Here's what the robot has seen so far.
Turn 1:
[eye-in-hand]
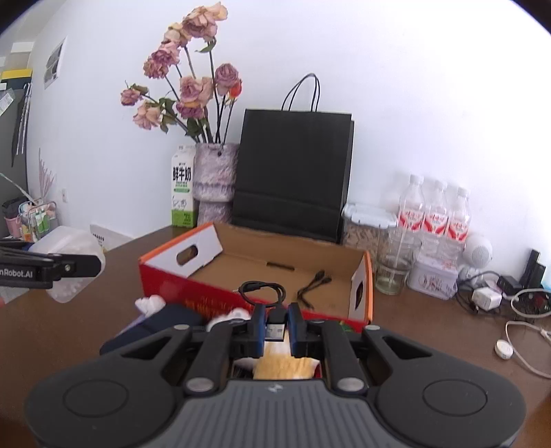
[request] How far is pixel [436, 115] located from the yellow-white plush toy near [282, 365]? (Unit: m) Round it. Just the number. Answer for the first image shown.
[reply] 0.61
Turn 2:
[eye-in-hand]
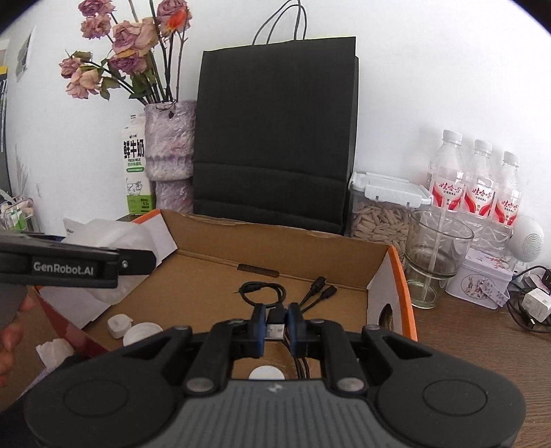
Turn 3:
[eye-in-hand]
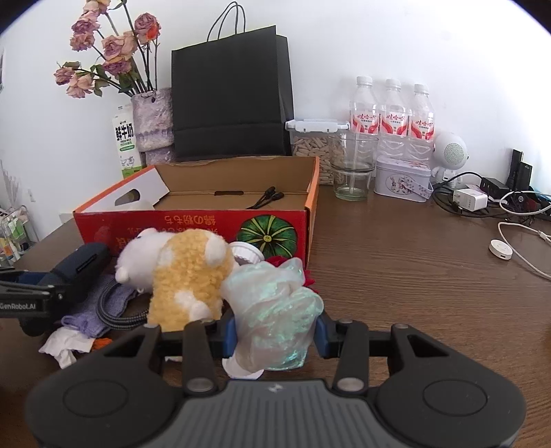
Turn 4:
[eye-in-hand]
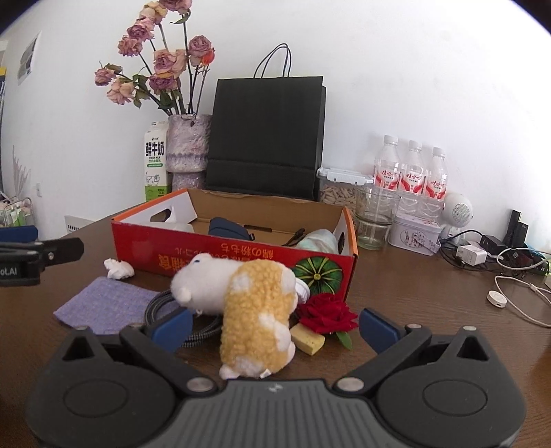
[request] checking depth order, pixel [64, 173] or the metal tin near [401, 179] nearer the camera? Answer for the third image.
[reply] metal tin near [401, 179]
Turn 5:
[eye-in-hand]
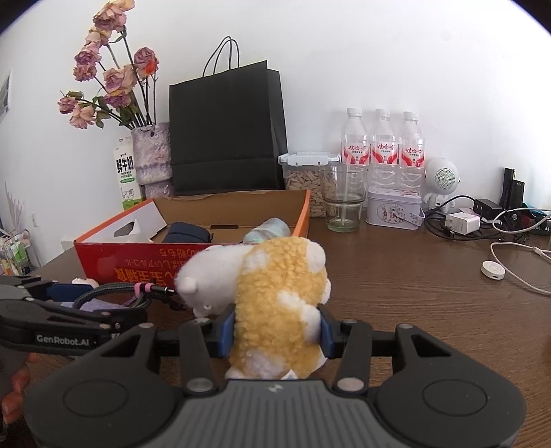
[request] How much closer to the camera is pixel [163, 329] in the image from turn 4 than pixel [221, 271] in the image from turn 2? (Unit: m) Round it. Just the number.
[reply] 0.25
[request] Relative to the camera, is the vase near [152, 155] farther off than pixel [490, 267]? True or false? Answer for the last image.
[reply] true
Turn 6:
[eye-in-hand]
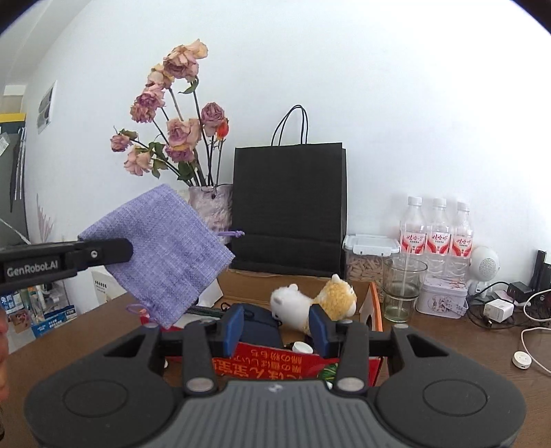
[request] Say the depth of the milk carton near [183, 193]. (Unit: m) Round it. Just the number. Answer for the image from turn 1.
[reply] 0.68
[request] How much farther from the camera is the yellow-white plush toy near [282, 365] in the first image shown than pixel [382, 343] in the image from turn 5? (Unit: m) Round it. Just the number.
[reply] 0.13
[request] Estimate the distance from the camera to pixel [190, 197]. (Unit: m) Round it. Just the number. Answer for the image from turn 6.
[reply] 0.61
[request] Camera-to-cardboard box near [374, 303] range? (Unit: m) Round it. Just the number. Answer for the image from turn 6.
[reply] 0.37
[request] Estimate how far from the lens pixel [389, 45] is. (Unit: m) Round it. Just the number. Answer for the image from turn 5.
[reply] 0.40
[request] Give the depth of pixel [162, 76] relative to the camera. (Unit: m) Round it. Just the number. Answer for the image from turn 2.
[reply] 0.38
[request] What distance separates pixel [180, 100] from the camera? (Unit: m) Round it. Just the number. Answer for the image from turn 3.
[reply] 0.46
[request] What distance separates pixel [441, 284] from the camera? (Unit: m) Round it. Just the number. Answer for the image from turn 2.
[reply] 0.26
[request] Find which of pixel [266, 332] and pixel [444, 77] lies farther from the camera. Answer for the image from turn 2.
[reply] pixel [444, 77]
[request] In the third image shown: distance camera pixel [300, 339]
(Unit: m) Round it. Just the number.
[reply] 0.11
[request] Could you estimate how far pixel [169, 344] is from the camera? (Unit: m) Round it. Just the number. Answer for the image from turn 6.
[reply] 0.08
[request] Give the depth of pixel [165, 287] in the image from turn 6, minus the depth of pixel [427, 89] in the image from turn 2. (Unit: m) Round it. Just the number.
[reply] -0.11
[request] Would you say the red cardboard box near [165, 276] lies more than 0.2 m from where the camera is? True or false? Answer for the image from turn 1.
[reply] true
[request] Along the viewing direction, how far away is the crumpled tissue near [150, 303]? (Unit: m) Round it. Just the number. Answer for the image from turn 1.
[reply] 0.33
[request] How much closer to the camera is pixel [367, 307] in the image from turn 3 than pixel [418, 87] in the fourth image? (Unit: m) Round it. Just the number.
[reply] 0.24
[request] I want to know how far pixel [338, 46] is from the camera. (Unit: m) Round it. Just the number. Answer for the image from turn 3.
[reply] 0.41
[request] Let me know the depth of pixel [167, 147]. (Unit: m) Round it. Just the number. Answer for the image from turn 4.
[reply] 0.58
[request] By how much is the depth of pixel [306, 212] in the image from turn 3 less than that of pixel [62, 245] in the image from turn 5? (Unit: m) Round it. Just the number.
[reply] 0.80
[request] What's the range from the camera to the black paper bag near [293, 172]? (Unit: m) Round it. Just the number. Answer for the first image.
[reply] 0.53
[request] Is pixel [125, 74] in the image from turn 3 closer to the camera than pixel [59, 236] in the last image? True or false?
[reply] true
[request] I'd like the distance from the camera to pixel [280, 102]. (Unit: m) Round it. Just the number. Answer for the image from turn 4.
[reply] 0.48
